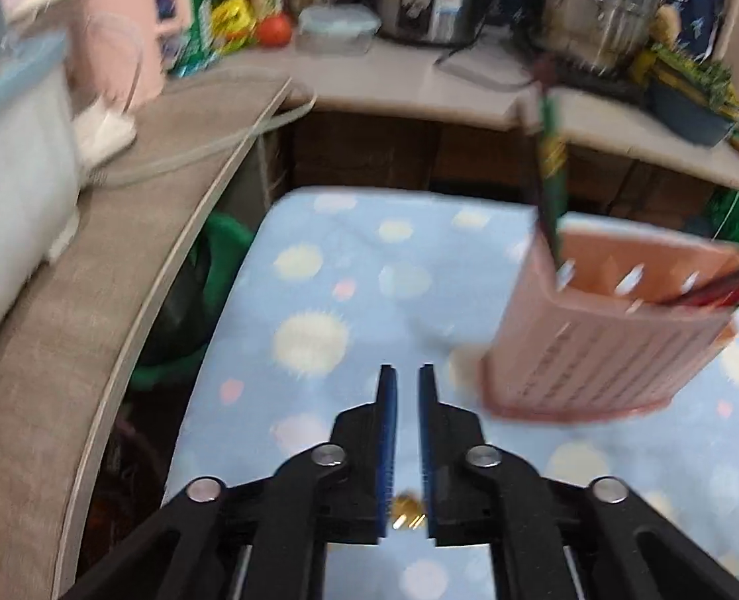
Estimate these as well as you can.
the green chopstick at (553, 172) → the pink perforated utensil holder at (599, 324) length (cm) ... 8.5
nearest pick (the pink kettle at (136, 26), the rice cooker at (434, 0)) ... pink kettle
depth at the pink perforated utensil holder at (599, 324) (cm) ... 19.4
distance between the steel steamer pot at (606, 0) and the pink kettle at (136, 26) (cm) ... 80.8
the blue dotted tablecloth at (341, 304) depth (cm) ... 36.5
